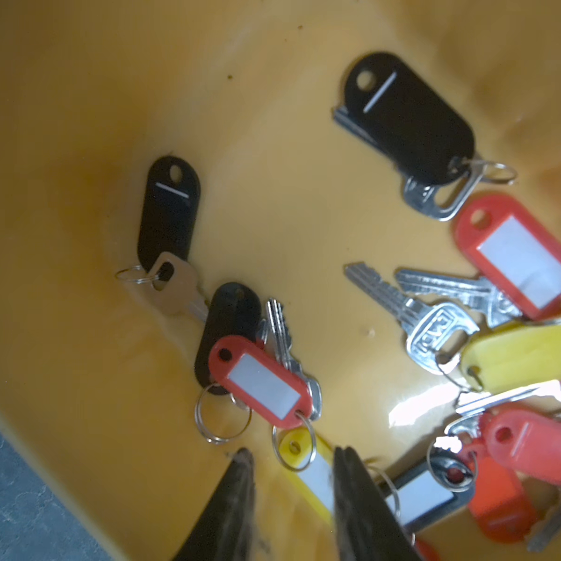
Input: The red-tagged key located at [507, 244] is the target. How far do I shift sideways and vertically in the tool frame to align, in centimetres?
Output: Right: 7.2 centimetres, up: 5.1 centimetres.
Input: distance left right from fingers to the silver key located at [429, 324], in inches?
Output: Right: 2.0 inches.
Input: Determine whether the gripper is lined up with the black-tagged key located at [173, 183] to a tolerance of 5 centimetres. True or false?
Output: False.
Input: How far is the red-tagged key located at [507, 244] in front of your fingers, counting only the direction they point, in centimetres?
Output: 3.8 centimetres.
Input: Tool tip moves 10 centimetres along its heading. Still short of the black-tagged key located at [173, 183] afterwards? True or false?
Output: False.
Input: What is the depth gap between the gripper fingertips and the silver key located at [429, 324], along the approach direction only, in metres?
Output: 0.038 metres.
